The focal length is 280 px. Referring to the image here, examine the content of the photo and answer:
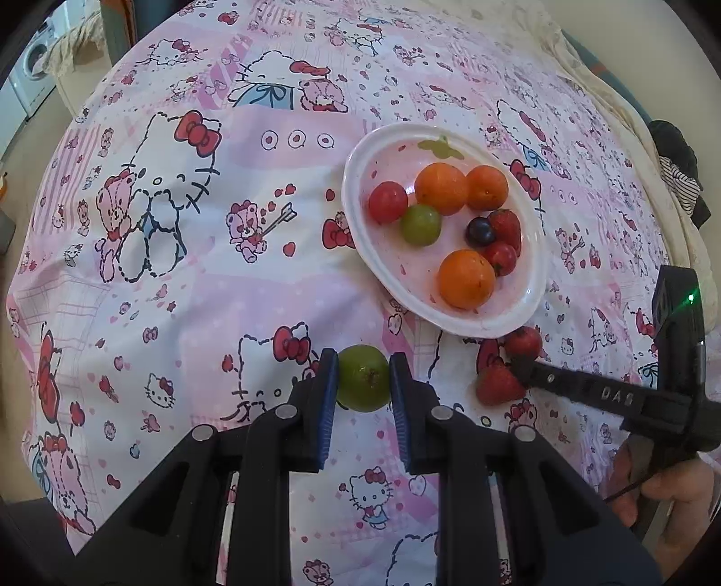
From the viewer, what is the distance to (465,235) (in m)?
0.229

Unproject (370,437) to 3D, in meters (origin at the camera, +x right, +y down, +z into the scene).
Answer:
(0.005, 0.091, 0.153)

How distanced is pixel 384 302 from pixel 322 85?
0.698 ft

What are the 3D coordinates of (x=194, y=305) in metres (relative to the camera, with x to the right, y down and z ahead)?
(-0.092, 0.009, 0.132)

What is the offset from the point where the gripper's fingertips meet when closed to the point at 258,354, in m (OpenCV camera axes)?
(-0.054, 0.000, 0.005)

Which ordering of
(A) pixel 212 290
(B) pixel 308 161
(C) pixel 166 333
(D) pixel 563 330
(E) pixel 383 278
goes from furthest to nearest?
(D) pixel 563 330, (B) pixel 308 161, (E) pixel 383 278, (A) pixel 212 290, (C) pixel 166 333

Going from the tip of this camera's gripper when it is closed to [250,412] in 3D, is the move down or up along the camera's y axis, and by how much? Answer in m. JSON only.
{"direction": "down", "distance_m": 0.031}

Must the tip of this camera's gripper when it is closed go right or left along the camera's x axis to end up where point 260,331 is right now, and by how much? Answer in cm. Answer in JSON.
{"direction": "left", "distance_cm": 5.5}

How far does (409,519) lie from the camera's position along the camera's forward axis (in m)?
0.119

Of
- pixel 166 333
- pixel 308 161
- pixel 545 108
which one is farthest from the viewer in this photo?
pixel 545 108

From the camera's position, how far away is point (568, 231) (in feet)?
0.848

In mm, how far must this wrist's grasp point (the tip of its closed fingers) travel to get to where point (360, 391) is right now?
23

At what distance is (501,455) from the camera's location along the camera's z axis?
2.16 inches

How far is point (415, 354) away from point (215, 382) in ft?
0.419

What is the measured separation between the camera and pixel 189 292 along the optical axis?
0.136 meters

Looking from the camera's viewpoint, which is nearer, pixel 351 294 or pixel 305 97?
pixel 351 294

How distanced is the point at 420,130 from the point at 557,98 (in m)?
0.567

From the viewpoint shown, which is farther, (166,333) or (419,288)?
(419,288)

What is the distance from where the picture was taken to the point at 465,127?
258 mm

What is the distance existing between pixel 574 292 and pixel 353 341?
0.247 meters

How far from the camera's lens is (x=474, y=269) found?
0.179 m

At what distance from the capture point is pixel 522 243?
236mm

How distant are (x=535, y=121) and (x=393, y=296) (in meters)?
0.404

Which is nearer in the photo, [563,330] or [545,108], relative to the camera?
[563,330]

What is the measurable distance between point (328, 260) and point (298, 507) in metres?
0.156

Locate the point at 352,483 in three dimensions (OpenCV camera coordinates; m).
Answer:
(-0.006, 0.111, 0.131)

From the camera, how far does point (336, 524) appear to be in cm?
11.2
